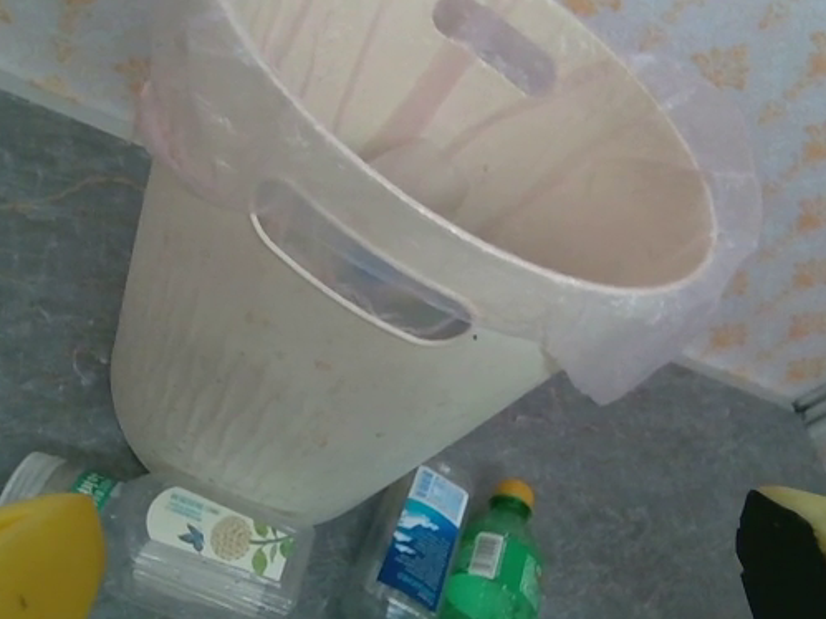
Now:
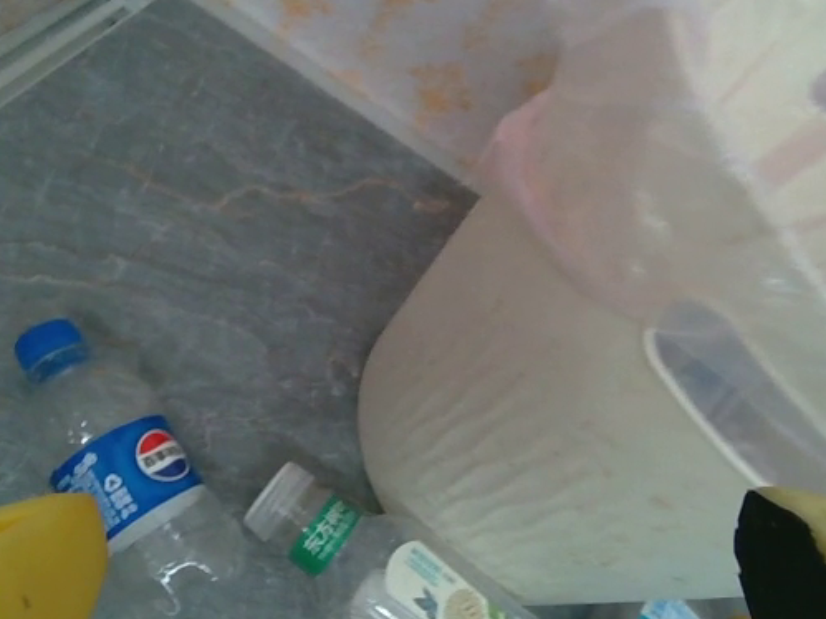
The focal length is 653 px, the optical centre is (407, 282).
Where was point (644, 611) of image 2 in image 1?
[411, 494]
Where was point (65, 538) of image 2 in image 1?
on the gripper
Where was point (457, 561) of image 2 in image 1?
[221, 495]
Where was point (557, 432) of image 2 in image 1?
[234, 334]
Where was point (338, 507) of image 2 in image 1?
[92, 478]
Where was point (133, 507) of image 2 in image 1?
out of view
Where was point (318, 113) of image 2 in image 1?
[23, 122]
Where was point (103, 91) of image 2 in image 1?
out of view
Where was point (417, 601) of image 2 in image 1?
[182, 537]
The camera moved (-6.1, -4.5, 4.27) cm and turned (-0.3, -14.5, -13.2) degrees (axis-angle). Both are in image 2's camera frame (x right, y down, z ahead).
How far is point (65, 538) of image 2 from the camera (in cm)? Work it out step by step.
In image 1: it moves with the camera, so can't triangulate
Estimated depth ≈ 8.4 cm
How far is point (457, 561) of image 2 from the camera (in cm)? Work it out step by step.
In image 1: (221, 495)
Lens distortion: small
With the camera's turn undone = (221, 495) rotated by (0.3, 14.5, 13.2) degrees = (349, 454)
Shift in x = 349 − 457 = -108 px
Pixels from centre = 349 − 407 = -58 px
Depth = (focal length × move right − pixels from centre × move ahead) ÷ shift = (653 × (-6.1) − (-58) × 4.27) ÷ (-108) = (-3983.3 − (-247.66)) ÷ (-108) = -3735.64 ÷ (-108) = 34.6 cm
